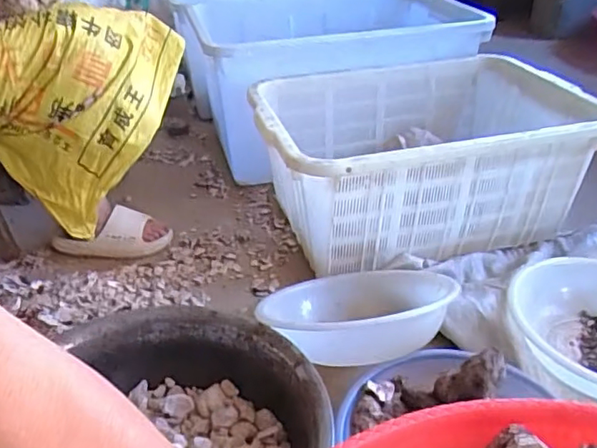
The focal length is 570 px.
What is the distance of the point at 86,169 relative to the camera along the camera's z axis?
1.072 metres

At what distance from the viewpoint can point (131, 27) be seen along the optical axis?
1.126 meters

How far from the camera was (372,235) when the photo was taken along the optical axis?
3.405 ft

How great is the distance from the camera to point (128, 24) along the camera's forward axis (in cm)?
112.0

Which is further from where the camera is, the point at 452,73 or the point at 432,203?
the point at 452,73

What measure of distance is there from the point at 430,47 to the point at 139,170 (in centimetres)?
79.5

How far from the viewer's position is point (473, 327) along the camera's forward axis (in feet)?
3.000

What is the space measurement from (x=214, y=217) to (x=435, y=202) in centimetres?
52.7

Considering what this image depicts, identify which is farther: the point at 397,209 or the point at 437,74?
the point at 437,74

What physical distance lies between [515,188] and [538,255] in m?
0.141

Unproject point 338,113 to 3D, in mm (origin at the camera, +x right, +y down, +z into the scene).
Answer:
(91, -252, 1299)

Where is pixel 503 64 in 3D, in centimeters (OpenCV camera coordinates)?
(46.4, -36.0, 129.6)

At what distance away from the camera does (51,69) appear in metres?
1.005

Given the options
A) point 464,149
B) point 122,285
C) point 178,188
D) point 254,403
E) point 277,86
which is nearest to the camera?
point 254,403

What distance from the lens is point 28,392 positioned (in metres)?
0.221

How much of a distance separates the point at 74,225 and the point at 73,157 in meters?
0.143

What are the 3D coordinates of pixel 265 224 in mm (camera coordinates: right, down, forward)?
(-73, 1, 1266)

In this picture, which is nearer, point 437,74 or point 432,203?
point 432,203

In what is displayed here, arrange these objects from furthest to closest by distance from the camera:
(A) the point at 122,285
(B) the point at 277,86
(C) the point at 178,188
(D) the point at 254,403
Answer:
(C) the point at 178,188 > (B) the point at 277,86 > (A) the point at 122,285 > (D) the point at 254,403

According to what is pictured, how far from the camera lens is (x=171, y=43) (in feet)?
3.861

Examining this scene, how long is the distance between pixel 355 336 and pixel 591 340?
1.442 ft

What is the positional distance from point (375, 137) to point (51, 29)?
2.350 ft

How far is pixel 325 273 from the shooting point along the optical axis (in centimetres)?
107.3
